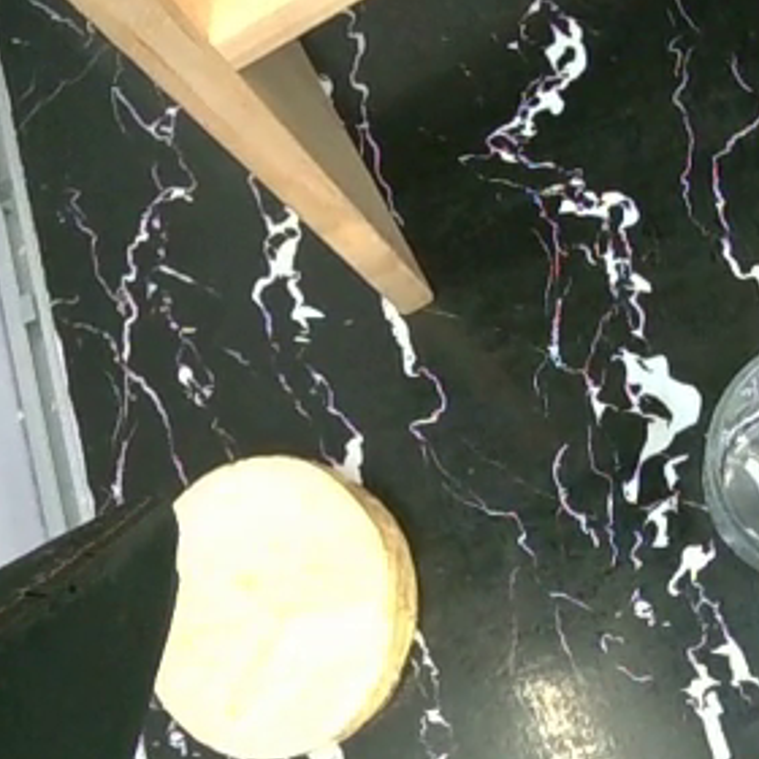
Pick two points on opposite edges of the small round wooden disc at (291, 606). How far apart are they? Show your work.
Real size ≈ 10.5 cm
Edge pixels: (275, 757), (307, 461)
Size in pixels = √((307 - 275)² + (757 - 461)²) = 298 px
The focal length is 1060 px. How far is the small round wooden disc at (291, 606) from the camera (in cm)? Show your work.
Depth = focal length · real size / size in pixels = 1060 · 10.5 / 298 = 37.3 cm
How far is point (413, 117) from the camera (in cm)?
44.5
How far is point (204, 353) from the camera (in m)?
0.444
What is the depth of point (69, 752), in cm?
11.0
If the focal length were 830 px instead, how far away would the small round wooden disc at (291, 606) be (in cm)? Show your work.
Depth = focal length · real size / size in pixels = 830 · 10.5 / 298 = 29.2 cm
